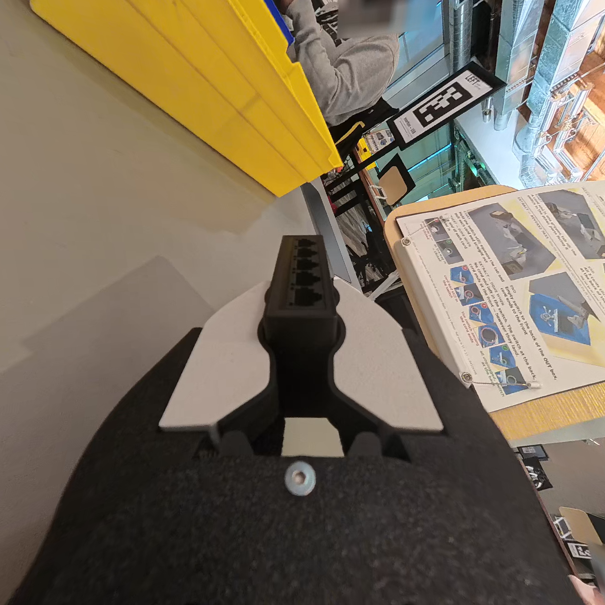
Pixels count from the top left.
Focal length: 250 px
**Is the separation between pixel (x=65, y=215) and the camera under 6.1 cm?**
no

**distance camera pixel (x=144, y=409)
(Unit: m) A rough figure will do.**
0.07 m

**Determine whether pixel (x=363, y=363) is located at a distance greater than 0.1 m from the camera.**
no

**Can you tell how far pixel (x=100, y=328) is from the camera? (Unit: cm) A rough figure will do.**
13 cm

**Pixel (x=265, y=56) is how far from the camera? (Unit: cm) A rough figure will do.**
21 cm

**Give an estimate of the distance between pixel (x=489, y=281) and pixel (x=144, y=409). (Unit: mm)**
416 mm

